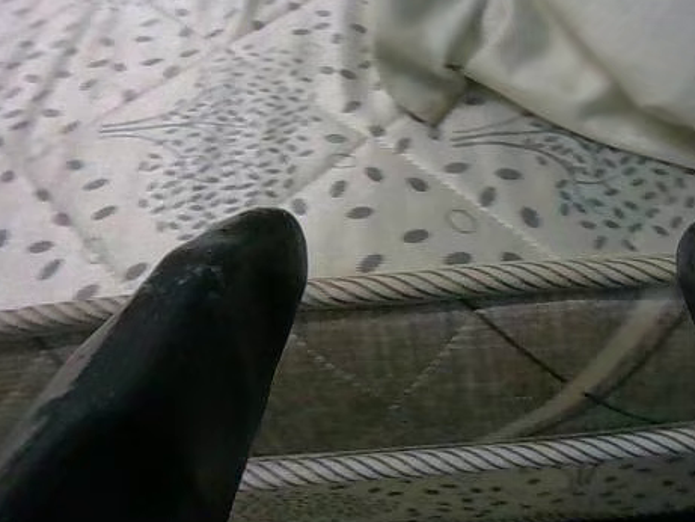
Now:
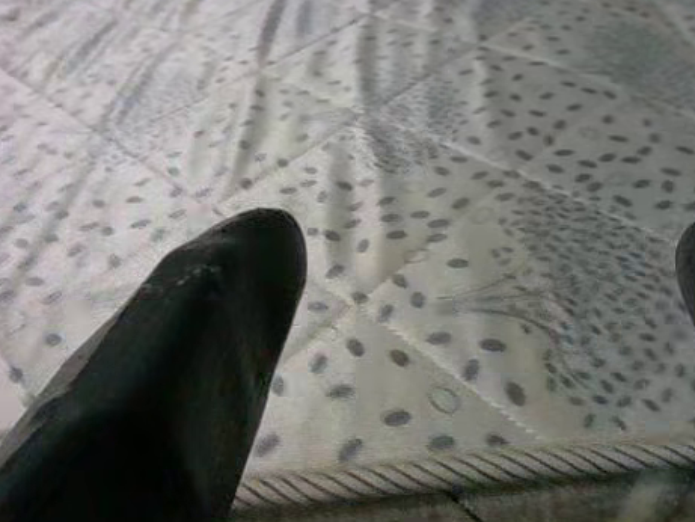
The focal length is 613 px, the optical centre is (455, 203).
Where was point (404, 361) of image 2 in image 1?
[423, 187]
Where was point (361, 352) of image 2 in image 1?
[379, 178]
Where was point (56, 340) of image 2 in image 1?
[79, 165]
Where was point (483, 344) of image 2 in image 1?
[499, 173]
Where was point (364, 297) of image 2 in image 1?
[381, 131]
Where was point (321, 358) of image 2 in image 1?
[341, 183]
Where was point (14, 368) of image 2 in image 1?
[40, 189]
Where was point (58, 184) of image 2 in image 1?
[63, 23]
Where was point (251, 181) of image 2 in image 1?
[262, 23]
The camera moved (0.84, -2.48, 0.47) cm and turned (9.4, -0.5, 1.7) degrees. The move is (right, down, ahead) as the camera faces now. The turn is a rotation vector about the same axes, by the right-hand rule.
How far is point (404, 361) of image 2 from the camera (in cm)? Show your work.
In image 1: (423, 187)
Lens distortion: small
With the camera's turn undone = (423, 187) rotated by (-9.4, 0.5, -1.7) degrees = (429, 289)
Shift in y = 289 - 361 = -72 px
Pixels from centre = 289 - 203 = 86 px
Depth = (focal length × move down - pixels from centre × move ahead) / shift = (613 × (-2.48) - 86 × 0.47) / (-72) = (-1520.24 - 40.42) / (-72) = -1560.66 / (-72) = 21.7 cm
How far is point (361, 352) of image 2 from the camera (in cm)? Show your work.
In image 1: (379, 178)
Lens distortion: small
With the camera's turn undone = (379, 178) rotated by (-9.4, 0.5, -1.7) degrees = (385, 281)
Shift in y = 281 - 352 = -71 px
Pixels from centre = 281 - 203 = 78 px
Depth = (focal length × move down - pixels from centre × move ahead) / shift = (613 × (-2.48) - 78 × 0.47) / (-71) = (-1520.24 - 36.66) / (-71) = -1556.9 / (-71) = 21.9 cm
